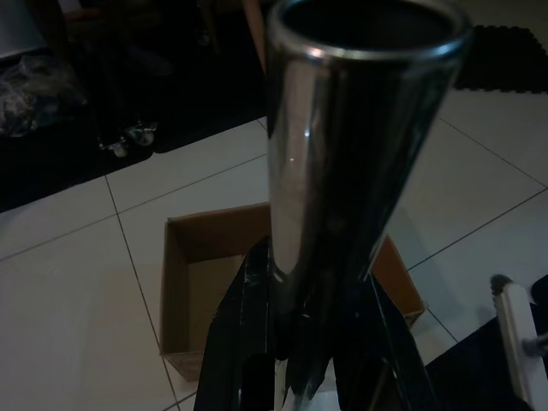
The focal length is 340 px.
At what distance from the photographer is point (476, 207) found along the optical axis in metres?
0.840

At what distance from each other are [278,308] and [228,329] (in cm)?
1.1

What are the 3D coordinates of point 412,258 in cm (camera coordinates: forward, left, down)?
(76.5, -31.1, 12.2)

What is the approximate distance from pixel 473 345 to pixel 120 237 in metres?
0.814

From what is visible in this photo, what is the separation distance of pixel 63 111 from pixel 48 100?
55mm

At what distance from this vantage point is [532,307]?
2.208ft

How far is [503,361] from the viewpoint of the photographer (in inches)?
24.29

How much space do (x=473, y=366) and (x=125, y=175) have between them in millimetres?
968

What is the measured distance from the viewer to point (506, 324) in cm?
54.3

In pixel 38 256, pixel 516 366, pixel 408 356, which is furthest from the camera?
pixel 38 256

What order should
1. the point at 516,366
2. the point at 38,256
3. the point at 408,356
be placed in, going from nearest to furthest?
the point at 408,356 → the point at 516,366 → the point at 38,256

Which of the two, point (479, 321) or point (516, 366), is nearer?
point (516, 366)

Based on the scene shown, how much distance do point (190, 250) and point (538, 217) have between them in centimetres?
82.7

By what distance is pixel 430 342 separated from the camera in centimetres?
64.8

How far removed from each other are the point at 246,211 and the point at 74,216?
0.528 metres

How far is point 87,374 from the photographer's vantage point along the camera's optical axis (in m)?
0.638

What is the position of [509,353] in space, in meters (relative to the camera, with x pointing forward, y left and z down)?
(0.537, -0.377, 0.239)

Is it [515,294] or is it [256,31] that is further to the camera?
[256,31]

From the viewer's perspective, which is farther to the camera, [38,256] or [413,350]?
[38,256]

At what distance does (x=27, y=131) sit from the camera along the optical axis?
1122 mm

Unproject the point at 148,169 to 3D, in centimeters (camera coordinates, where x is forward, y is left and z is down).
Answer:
(100.2, 37.4, -10.5)

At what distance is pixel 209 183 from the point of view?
94.5cm

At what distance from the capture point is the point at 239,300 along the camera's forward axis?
0.069m
